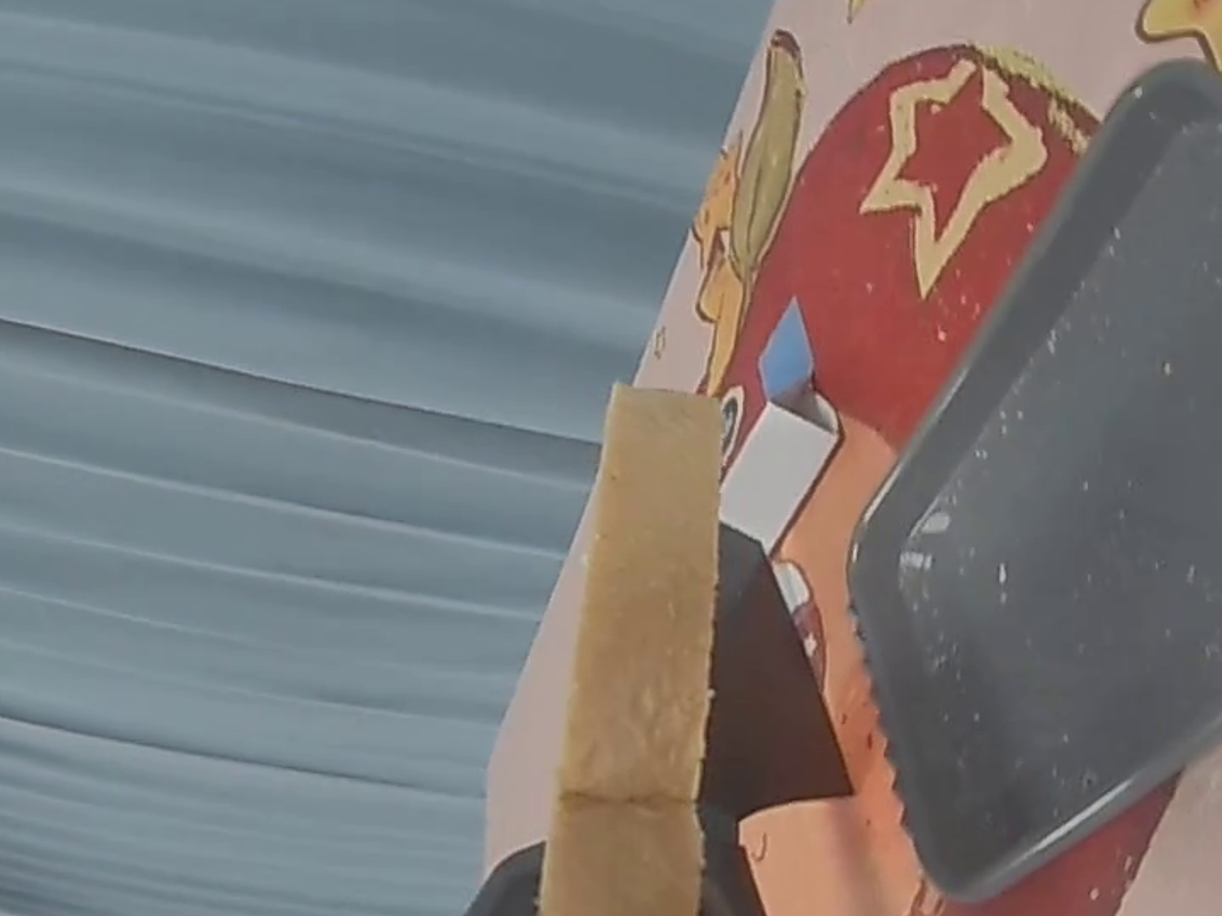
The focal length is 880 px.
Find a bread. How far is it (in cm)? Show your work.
Location: (650, 602)
Opposite edges: (558, 750), (702, 765)
Size in pixels = √((702 - 558)² + (765 - 750)²) = 145 px
Actual size ≈ 1.3 cm
Distance from the camera = focal length · actual size / size in pixels = 880 · 1.3 / 145 = 7.9 cm
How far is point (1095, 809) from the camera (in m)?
0.138
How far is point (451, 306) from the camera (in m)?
1.124
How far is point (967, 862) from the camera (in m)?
0.170
